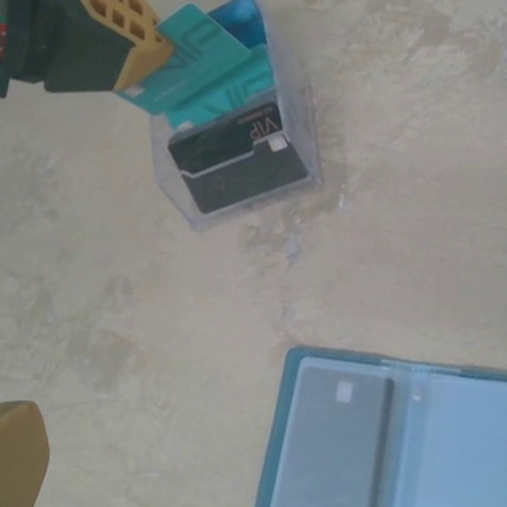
Suppose the card holder seen at (484, 456) gets nudged to the left in the picture; would it end up more centred?
(A) no
(B) yes
Answer:
(B) yes
Sweeping your eyes across this photo in one direction, from which side, left or right, should you start so that the teal card seen at (208, 51) is seen before the pale card seen at (336, 456)?
(A) left
(B) right
Answer:
(A) left
If the card holder seen at (484, 456) must leave the photo by the nearest side, which way does it travel, left or right?
(A) left
(B) right
Answer:
(B) right
Which direction, left or right, do you sweep the teal card seen at (208, 51) to get it farther from the gripper, as the camera sees it?
(A) left
(B) right
Answer:
(A) left
